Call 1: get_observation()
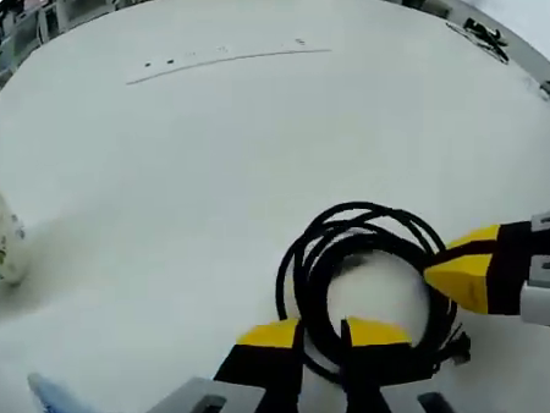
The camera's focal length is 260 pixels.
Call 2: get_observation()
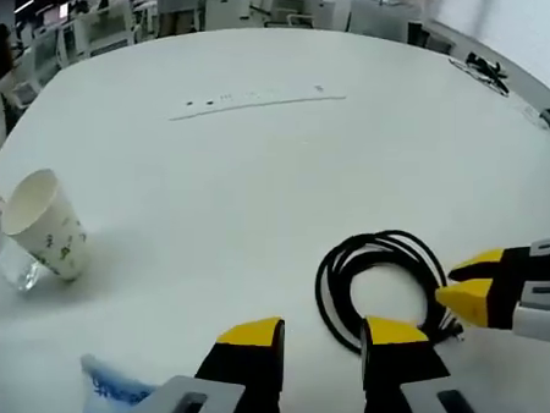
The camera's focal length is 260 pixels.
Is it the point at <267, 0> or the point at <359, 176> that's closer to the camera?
The point at <359, 176>.

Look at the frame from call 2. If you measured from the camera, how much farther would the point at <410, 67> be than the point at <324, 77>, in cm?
Approx. 18.3 centimeters.

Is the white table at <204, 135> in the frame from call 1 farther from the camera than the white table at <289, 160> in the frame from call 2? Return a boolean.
False

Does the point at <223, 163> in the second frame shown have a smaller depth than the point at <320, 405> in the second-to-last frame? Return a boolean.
False

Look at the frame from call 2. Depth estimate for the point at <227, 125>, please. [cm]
Approx. 33.2 centimeters.

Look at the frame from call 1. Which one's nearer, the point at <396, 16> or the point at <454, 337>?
The point at <454, 337>.

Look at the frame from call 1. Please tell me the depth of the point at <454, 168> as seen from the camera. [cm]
Approx. 21.9 centimeters.

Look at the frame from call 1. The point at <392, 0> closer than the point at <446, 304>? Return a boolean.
False

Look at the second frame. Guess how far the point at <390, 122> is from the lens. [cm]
Approx. 37.7 centimeters.

